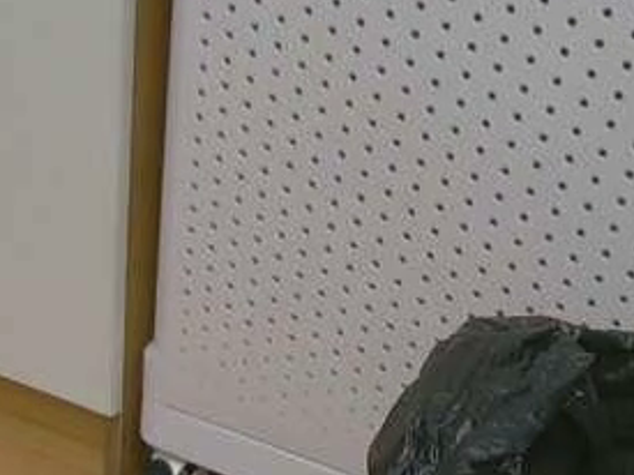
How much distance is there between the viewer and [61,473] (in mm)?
759

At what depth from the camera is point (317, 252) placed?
60.3 cm

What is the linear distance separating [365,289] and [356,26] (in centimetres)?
16.5

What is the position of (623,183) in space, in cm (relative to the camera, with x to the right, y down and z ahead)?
(17.1, -3.0, 50.5)

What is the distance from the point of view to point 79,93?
0.64 metres

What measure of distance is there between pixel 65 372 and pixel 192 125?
0.24 metres

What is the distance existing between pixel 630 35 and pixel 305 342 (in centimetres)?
28.8

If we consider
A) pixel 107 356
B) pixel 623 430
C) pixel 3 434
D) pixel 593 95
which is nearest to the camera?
pixel 623 430

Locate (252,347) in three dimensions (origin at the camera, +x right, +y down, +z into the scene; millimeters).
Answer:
(-46, 79, 648)

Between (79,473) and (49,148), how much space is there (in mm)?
281

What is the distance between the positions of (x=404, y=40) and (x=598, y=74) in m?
0.11

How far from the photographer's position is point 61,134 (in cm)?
65.3

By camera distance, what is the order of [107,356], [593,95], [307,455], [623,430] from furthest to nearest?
[107,356], [307,455], [593,95], [623,430]

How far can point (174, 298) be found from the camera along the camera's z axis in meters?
0.67

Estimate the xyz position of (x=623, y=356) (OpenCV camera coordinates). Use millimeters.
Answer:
(100, 39, 292)

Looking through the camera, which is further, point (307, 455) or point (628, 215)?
point (307, 455)

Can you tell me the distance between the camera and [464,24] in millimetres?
518

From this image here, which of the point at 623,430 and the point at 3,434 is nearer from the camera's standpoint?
the point at 623,430

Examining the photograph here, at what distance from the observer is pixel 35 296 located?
709 millimetres

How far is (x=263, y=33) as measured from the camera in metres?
0.57

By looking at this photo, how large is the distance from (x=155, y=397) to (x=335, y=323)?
0.579 feet

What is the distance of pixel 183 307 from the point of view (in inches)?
26.19

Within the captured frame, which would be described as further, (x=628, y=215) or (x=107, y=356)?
(x=107, y=356)
